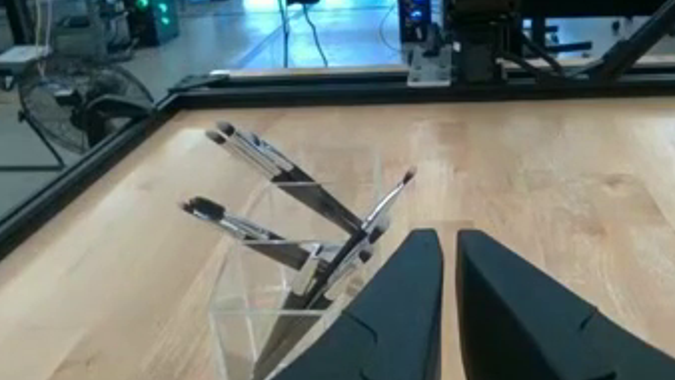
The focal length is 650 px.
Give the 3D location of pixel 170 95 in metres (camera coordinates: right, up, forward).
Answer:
(-0.207, 0.120, 0.817)

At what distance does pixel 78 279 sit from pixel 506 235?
31.3 centimetres

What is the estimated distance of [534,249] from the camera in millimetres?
452

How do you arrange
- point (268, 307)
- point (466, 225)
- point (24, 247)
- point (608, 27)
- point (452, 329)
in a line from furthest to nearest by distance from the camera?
1. point (608, 27)
2. point (24, 247)
3. point (466, 225)
4. point (268, 307)
5. point (452, 329)

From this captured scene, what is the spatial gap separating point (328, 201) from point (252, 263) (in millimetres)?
127

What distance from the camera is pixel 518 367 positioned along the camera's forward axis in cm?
7.3

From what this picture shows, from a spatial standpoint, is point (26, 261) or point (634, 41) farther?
point (634, 41)

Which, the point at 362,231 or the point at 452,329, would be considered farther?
the point at 452,329

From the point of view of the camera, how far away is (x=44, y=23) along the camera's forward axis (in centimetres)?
430.3

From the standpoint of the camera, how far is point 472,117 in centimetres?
69.8

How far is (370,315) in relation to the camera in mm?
74

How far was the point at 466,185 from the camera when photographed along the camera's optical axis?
1.809 feet

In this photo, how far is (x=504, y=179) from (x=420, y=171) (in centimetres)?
7.6

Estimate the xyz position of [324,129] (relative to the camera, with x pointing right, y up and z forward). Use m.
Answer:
(-0.013, 0.068, 0.710)

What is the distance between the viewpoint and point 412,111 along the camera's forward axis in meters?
0.737

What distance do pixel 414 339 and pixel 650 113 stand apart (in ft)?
2.233

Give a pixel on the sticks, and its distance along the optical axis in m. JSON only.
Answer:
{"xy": [320, 197], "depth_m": 0.373}

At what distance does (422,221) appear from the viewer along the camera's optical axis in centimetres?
50.5
